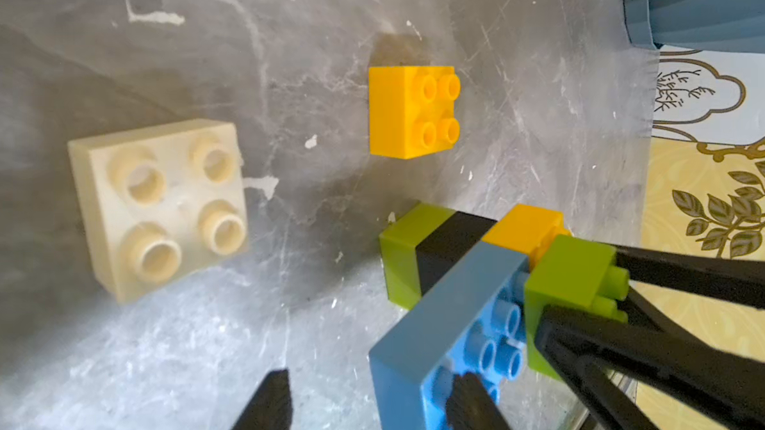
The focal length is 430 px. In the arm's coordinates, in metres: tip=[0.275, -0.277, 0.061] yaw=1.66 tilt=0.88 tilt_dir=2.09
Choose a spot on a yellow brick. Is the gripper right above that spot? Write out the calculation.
Yellow brick: at (414, 126)
Where the gripper would land: (233, 314)
Error right in the image ≈ 0.063 m
Error up in the image ≈ 0.052 m
Image right, in the arm's axes = (cos(yaw), sin(yaw)) = (cos(1.66), sin(1.66)) = (-0.089, 0.996)
Image up, in the arm's axes = (-sin(yaw), cos(yaw)) = (-0.996, -0.089)
Move = error right × image right + error up × image up = 0.063 × (-0.089, 0.996) + 0.052 × (-0.996, -0.089) = (-0.057, 0.058) m
New position = tip + move = (0.275, -0.277) + (-0.057, 0.058) = (0.218, -0.219) m
Distance to move = √((-0.057)² + 0.058²) = 0.081 m
Lined up (within 0.02 m)? 0.081 ≥ 0.02, so no
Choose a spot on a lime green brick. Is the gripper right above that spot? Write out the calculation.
Lime green brick: at (423, 219)
Where the gripper would land: (233, 314)
Error right in the image ≈ 0.083 m
Error up in the image ≈ 0.013 m
Image right, in the arm's axes = (cos(yaw), sin(yaw)) = (cos(1.66), sin(1.66)) = (-0.089, 0.996)
Image up, in the arm's axes = (-sin(yaw), cos(yaw)) = (-0.996, -0.089)
Move = error right × image right + error up × image up = 0.083 × (-0.089, 0.996) + 0.013 × (-0.996, -0.089) = (-0.020, 0.082) m
New position = tip + move = (0.275, -0.277) + (-0.020, 0.082) = (0.255, -0.195) m
Distance to move = √((-0.020)² + 0.082²) = 0.084 m
Lined up (within 0.02 m)? 0.084 ≥ 0.02, so no
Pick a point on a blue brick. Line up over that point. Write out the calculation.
Blue brick: at (461, 331)
Where the gripper would land: (233, 314)
Error right in the image ≈ 0.039 m
Error up in the image ≈ 0.000 m
Image right, in the arm's axes = (cos(yaw), sin(yaw)) = (cos(1.66), sin(1.66)) = (-0.089, 0.996)
Image up, in the arm's axes = (-sin(yaw), cos(yaw)) = (-0.996, -0.089)
Move = error right × image right + error up × image up = 0.039 × (-0.089, 0.996) + 0.000 × (-0.996, -0.089) = (-0.003, 0.039) m
New position = tip + move = (0.275, -0.277) + (-0.003, 0.039) = (0.272, -0.238) m
Distance to move = √((-0.003)² + 0.039²) = 0.039 m
Lined up before moving (within 0.02 m)? 0.039 ≥ 0.02, so no
